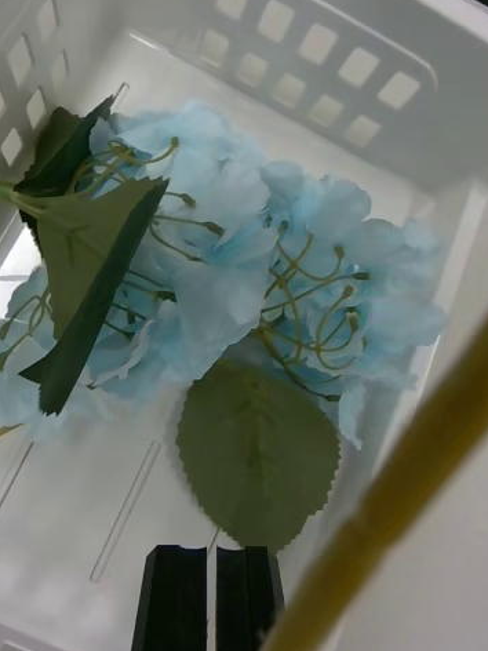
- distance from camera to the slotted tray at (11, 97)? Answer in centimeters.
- Depth: 24.2 centimeters.
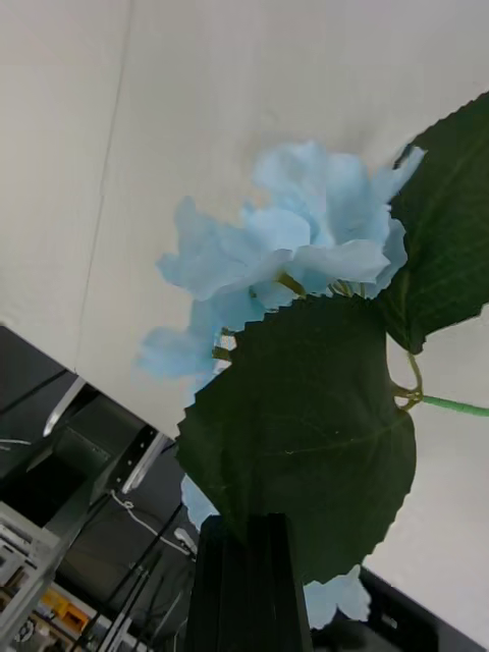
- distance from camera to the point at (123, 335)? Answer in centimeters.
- Depth: 35.2 centimeters.
